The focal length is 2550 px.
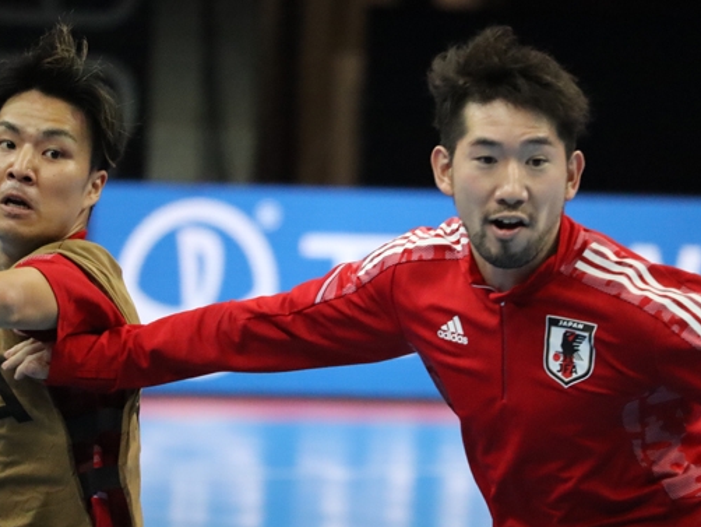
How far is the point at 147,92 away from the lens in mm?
21517

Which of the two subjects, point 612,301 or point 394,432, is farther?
point 394,432

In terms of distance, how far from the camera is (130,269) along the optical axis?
1719 cm

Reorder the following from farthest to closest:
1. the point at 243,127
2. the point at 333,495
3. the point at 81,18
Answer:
the point at 243,127
the point at 81,18
the point at 333,495

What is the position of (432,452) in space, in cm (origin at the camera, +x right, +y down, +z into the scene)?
(49, 112, 1514)

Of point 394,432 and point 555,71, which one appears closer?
point 555,71

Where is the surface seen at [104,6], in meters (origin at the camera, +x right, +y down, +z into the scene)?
(-2.06, -2.15, 21.37)

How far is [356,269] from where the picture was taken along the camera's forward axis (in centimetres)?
583

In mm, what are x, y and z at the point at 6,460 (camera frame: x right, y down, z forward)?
(-712, 408, 5277)

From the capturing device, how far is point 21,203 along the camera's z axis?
5500mm

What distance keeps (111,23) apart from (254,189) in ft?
14.5

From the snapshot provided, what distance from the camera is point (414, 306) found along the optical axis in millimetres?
5612

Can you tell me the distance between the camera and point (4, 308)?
495 centimetres

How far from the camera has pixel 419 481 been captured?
45.0 feet

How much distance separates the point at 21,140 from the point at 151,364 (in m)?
0.56

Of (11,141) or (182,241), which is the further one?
(182,241)

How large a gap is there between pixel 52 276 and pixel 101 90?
64 cm

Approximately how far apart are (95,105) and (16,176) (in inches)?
13.0

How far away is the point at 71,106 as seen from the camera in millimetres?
5645

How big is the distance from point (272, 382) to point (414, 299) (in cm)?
1210

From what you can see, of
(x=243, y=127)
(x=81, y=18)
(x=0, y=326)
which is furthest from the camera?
(x=243, y=127)

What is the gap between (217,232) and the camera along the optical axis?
685 inches

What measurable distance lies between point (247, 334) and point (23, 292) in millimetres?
798
